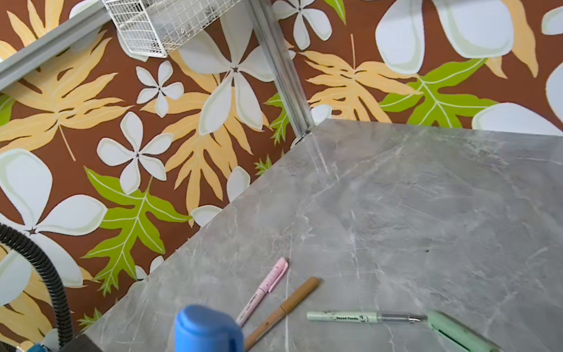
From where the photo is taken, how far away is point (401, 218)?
0.506m

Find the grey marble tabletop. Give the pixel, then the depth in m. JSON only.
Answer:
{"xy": [512, 228], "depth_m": 0.437}

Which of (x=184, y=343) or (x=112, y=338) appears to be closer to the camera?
(x=184, y=343)

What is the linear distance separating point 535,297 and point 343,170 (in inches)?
12.82

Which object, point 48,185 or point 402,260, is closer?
point 402,260

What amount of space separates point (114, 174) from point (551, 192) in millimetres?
634

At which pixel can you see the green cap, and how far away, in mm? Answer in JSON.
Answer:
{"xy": [464, 334], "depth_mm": 346}

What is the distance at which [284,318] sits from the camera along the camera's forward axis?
0.440m

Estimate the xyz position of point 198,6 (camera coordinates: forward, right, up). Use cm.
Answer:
(50.5, -12.5, 23.0)

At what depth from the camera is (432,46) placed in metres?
0.573

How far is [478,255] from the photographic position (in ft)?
1.385

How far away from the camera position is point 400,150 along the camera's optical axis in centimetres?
62.8

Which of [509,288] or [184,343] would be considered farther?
[509,288]

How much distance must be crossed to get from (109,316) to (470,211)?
582 mm

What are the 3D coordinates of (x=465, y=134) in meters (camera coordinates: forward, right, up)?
(0.595, 0.266, 0.055)

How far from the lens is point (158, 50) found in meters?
0.492

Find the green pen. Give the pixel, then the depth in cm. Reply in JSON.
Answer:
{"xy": [355, 317], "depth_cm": 40.0}

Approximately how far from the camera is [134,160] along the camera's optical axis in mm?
634

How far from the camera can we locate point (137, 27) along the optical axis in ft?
1.655

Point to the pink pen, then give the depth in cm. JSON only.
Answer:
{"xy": [266, 289], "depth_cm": 48.0}

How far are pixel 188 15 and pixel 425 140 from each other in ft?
1.366
